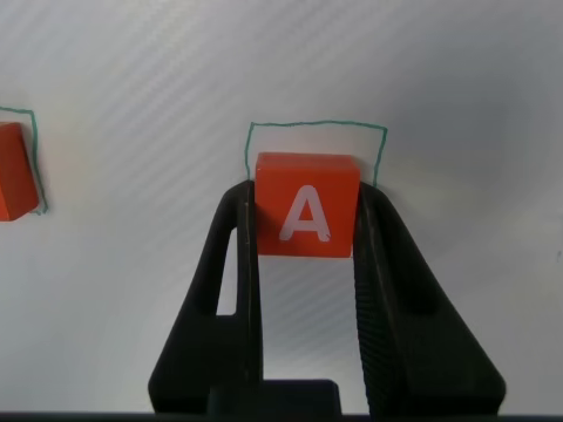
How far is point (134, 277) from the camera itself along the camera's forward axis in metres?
0.140

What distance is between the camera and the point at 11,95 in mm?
116

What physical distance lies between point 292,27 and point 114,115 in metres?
0.061

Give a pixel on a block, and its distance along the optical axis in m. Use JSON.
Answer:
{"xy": [306, 204], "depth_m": 0.109}

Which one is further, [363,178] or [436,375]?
[363,178]

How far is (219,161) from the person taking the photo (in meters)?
0.122

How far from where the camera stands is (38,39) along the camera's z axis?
0.358 feet

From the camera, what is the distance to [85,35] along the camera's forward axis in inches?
4.27

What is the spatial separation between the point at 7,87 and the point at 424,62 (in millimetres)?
127

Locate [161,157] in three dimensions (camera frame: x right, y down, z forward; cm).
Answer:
(-3.9, -1.7, 12.2)

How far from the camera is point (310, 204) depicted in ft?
0.357

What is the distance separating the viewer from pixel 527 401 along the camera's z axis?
15.8cm

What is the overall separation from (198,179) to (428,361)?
0.283 ft

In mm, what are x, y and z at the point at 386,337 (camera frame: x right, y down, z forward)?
(21, 25, 77)

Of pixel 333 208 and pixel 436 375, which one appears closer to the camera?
pixel 436 375

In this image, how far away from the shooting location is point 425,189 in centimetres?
12.4

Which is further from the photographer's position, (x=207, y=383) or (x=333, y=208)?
(x=333, y=208)

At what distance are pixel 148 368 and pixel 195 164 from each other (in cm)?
9.3
